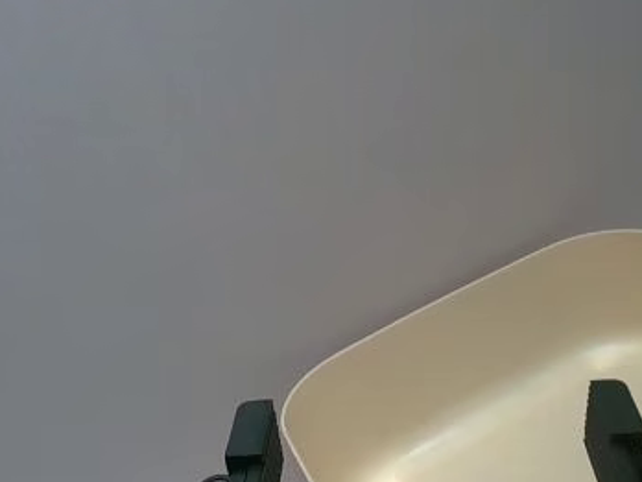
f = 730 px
The z-distance from the camera to point 545,276 is 41.7 cm.
The real-world distance between point 10,58 and point 190,41 is approximately 7.6 cm.
Measured from the camera, the closer of point 10,58 and point 224,359 is point 10,58.
